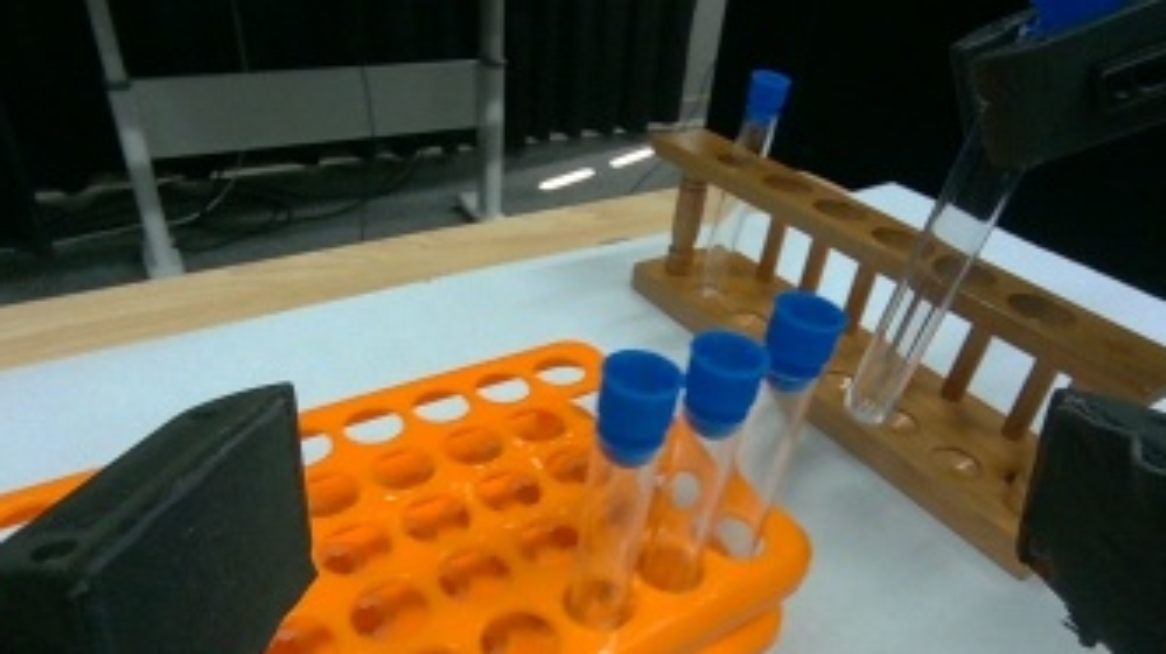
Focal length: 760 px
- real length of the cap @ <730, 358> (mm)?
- Looks like 21 mm.
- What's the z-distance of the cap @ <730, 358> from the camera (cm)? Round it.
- The camera is 16 cm from the cap @ <730, 358>.
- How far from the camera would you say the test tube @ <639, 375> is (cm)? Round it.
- Looks like 15 cm.
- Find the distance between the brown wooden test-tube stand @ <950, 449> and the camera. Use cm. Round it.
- Roughly 31 cm from the viewpoint.
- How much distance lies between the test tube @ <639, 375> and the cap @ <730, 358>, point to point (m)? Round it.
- Looks like 0.02 m.
